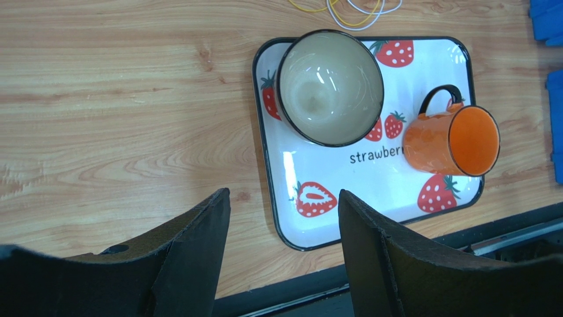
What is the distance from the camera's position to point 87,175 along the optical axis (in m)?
0.297

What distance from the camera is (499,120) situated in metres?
0.491

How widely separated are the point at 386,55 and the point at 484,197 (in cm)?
29.3

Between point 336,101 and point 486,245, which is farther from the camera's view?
point 486,245

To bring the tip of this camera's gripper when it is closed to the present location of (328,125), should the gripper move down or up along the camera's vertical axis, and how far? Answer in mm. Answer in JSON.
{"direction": "up", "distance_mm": 63}

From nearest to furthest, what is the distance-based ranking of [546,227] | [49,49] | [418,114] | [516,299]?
[516,299]
[49,49]
[418,114]
[546,227]

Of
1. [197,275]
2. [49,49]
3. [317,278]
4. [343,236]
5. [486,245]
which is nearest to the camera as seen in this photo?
[197,275]

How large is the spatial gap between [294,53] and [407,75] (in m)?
0.209

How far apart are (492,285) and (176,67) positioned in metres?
0.347

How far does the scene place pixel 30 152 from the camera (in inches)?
11.08

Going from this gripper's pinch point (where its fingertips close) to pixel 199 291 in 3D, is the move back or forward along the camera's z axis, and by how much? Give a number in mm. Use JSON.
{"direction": "back", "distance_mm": 54}

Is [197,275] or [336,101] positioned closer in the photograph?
[197,275]

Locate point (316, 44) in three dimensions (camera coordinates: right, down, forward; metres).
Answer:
(0.035, -0.131, 0.320)

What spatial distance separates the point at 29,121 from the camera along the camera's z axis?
281mm

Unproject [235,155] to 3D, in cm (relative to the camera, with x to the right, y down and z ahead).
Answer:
(-6.0, -0.7, 34.6)

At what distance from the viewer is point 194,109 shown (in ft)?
1.088

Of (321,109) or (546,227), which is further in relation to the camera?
(546,227)

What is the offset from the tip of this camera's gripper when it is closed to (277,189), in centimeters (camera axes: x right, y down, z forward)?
(-0.9, 1.6, 20.5)

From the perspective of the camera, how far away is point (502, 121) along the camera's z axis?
0.494 metres

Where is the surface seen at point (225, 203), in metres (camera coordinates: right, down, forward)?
(-0.028, 0.020, 0.133)

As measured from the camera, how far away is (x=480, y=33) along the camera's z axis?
479 mm

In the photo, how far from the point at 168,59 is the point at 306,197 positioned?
0.234m

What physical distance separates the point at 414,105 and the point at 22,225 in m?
0.500

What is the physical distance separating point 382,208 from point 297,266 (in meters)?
0.144

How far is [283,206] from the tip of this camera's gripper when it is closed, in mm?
211

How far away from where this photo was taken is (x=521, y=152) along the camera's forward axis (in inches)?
20.05

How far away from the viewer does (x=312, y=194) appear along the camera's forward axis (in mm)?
374
